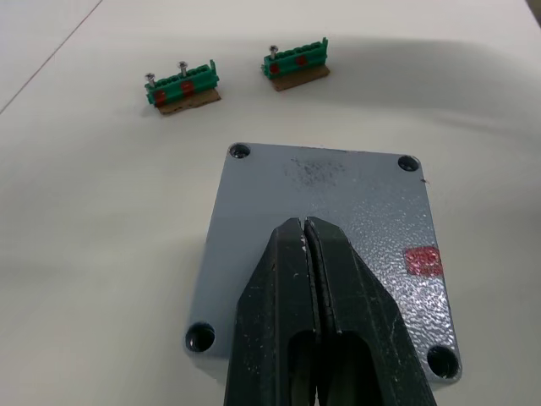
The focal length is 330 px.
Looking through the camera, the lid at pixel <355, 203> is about 11.1 cm away.
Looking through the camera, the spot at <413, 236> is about 10.4 cm away.
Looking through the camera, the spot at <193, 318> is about 8.6 cm away.
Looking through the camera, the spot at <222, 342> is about 8.0 cm away.
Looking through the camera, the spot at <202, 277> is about 9.4 cm away.
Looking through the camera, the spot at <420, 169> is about 11.7 cm away.
